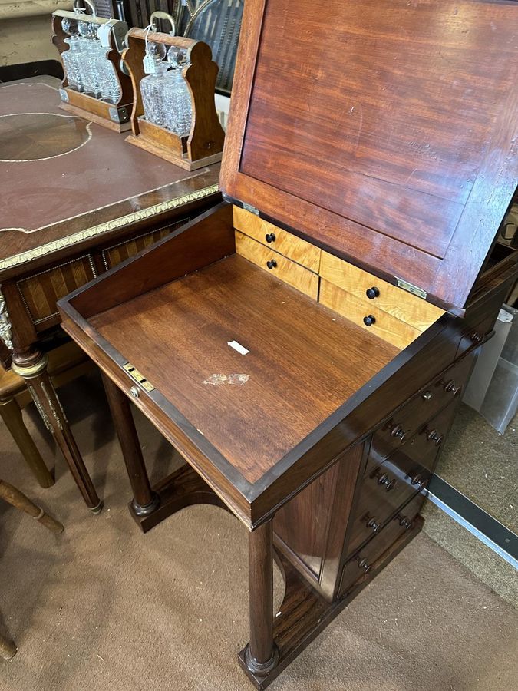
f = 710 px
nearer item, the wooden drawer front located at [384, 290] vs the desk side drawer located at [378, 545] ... the wooden drawer front
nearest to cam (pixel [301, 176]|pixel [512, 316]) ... pixel [301, 176]
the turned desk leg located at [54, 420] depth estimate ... 5.2 ft
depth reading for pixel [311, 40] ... 4.0 ft
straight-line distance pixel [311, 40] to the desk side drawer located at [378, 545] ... 3.6 ft
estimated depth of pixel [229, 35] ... 6.2 ft
